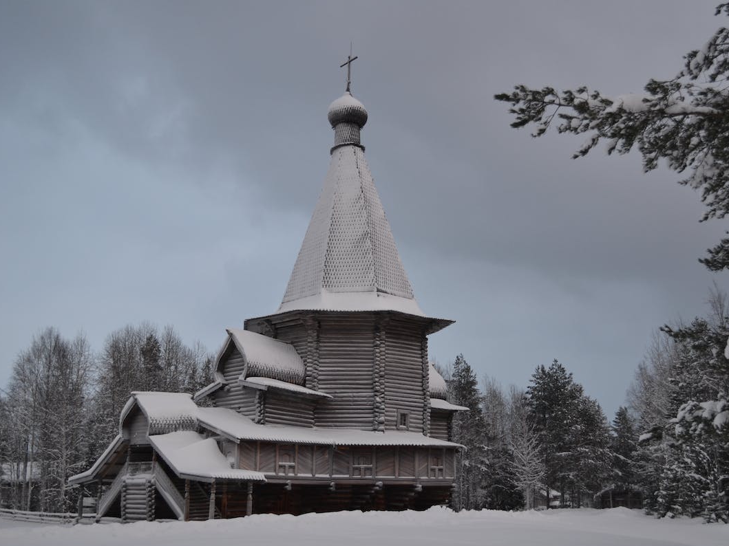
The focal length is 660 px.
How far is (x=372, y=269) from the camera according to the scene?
2925cm

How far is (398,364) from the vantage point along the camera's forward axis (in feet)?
93.1

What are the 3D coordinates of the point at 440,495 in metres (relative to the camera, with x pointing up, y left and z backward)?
(-9.46, -3.25, -27.93)

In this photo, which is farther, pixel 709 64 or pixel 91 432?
pixel 91 432

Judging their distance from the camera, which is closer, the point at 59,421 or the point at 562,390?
the point at 59,421

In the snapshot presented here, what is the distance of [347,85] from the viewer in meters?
35.4

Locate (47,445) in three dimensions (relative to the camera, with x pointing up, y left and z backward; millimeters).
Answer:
(-10605, 19422, -40801)

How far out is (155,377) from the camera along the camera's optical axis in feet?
157

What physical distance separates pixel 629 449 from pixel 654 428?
44225 mm

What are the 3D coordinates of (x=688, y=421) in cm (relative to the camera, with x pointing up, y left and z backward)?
(-249, -545, -1099)

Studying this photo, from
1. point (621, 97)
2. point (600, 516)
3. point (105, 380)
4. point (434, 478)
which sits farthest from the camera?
point (105, 380)

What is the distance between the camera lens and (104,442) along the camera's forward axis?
4111 centimetres

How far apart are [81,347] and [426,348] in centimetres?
2907

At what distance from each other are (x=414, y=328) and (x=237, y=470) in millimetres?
10369

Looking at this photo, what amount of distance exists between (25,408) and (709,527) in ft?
134

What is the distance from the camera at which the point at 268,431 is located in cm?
2407

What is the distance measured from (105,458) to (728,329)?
23.1 meters

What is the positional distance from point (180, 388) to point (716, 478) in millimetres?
36415

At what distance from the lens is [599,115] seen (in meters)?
8.78

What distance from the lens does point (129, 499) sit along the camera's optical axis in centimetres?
2423

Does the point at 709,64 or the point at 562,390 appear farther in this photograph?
the point at 562,390

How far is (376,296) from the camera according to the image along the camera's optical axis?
28.4 metres

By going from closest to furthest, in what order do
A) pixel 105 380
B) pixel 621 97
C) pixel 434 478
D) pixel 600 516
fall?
pixel 621 97 → pixel 434 478 → pixel 600 516 → pixel 105 380
